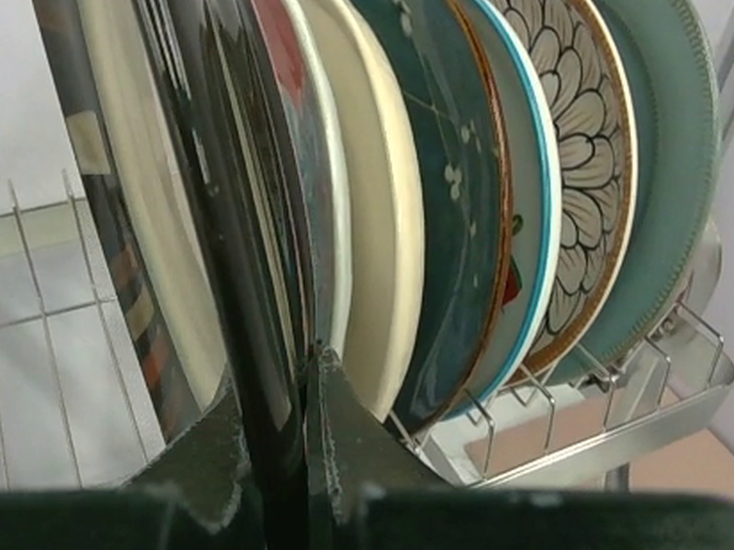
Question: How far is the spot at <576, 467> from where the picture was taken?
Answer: 28.9 centimeters

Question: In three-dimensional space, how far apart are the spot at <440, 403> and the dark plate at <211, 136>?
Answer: 19.9 centimeters

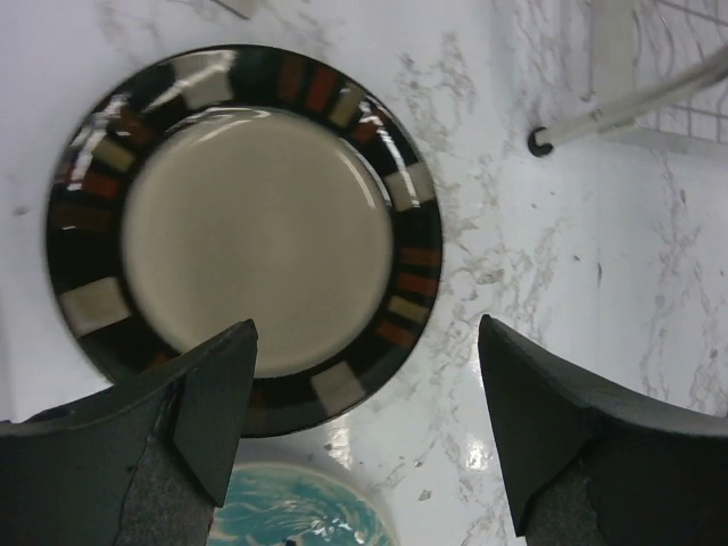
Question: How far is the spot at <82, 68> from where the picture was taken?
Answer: 24.2 centimeters

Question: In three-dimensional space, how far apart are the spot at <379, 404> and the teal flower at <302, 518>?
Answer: 8.5 centimeters

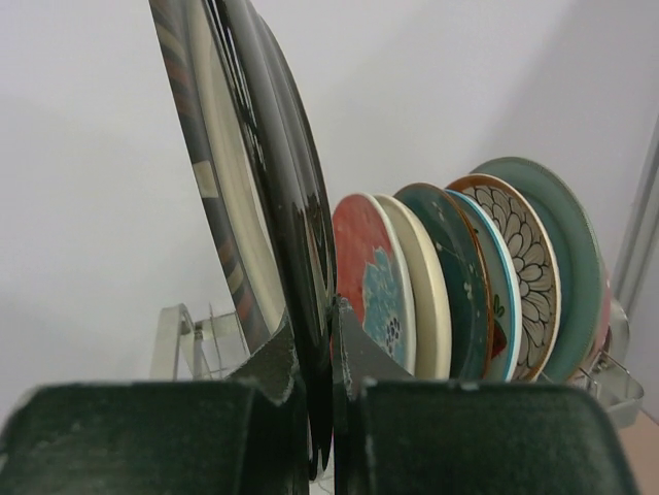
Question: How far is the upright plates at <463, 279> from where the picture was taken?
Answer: 29.3 centimeters

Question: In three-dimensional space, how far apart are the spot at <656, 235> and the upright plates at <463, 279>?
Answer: 47.5 centimeters

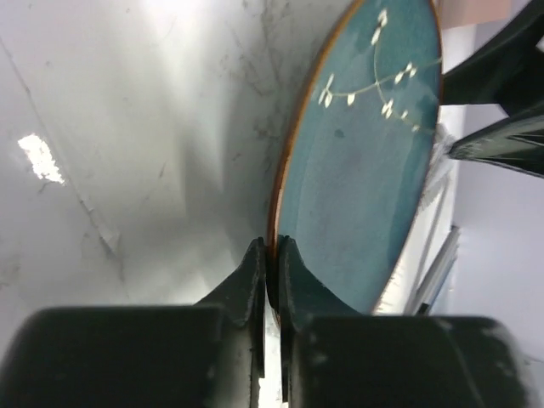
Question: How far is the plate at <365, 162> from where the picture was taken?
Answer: 22.2 centimeters

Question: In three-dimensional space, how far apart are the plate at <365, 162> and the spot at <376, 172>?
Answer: 1.8 centimeters

